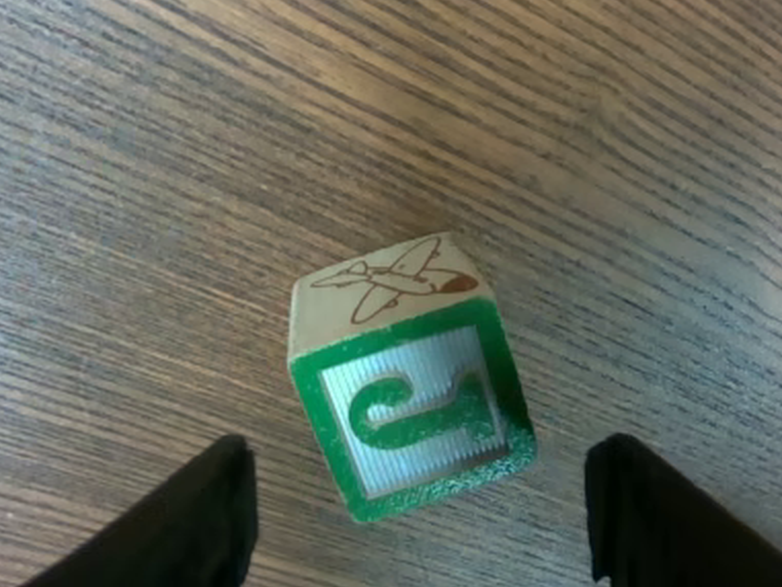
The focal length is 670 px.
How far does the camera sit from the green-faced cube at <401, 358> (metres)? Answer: 0.090 metres.
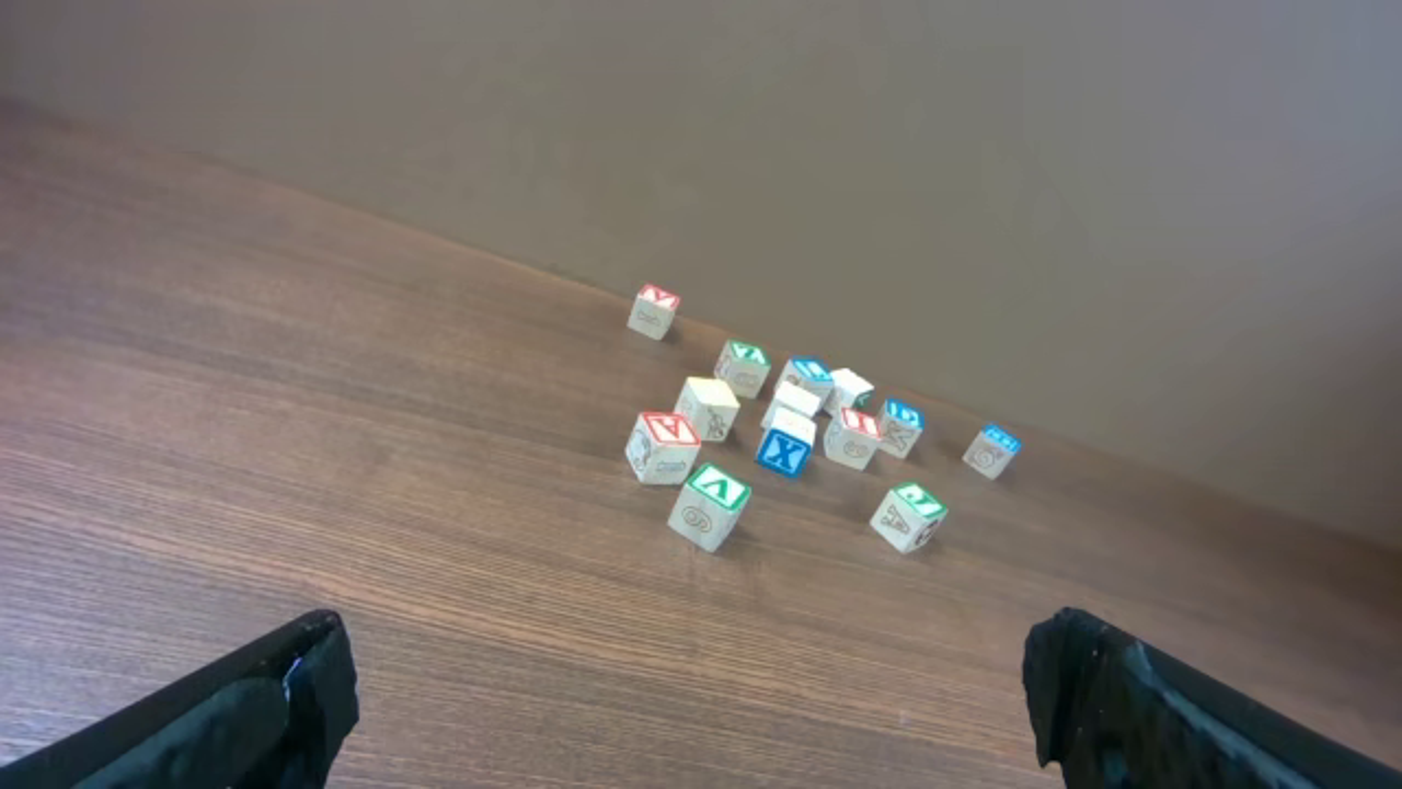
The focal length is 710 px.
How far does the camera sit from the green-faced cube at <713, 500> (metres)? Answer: 0.373 metres.
